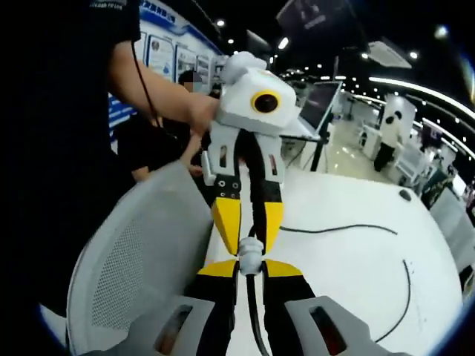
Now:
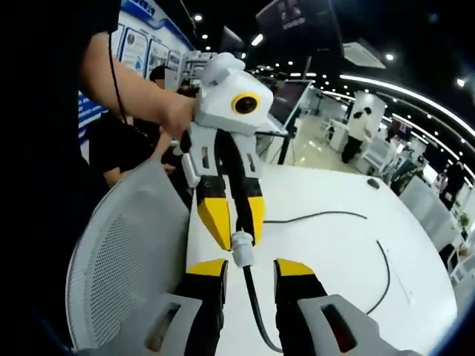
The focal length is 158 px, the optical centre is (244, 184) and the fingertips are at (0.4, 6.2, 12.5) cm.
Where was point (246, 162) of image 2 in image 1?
[267, 165]
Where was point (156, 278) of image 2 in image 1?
[171, 279]
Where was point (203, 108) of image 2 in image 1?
[223, 106]
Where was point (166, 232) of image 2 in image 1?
[187, 234]
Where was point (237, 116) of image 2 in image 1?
[258, 114]
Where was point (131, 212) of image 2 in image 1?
[152, 212]
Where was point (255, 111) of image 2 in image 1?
[277, 110]
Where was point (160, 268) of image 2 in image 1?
[176, 269]
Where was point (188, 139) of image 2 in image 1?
[208, 137]
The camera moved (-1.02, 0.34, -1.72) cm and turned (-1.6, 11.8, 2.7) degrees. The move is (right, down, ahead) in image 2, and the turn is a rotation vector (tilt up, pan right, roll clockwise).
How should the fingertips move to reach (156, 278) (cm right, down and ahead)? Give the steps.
Same point in image 1: (171, 279)
Lens distortion: too large to triangulate
Depth by eye ≈ 21.2 cm
Right of the camera ≈ -15.6 cm
Down from the camera ≈ 16.8 cm
From the fingertips = (right, down, depth) - fingertips = (-15.6, 16.8, 21.2) - (0.4, 6.2, 12.5) = (-16.0, 10.6, 8.7) cm
Between the fingers? no
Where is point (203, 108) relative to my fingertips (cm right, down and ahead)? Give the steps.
Same point in image 1: (223, 106)
Lens distortion: large, but it mostly cancels out here
Without the rotation = (223, 106) rotated by (1.6, -11.8, -2.7) degrees = (184, 98)
Parallax in x = 184 - 203 = -19 px
Pixels from centre = 184 - 244 = -60 px
Depth = (focal length · move right - pixels from centre · move ahead) / parallax = (158 · (-1.02) - (-60) · (-1.72)) / (-19) = (-161.16 - 103.2) / (-19) = -264.36 / (-19) = 13.9 cm
Right of the camera ≈ -4.0 cm
Down from the camera ≈ -7.5 cm
From the fingertips = (right, down, depth) - fingertips = (-4.0, -7.5, 13.9) - (0.4, 6.2, 12.5) = (-4.4, -13.7, 1.4) cm
Between the fingers? no
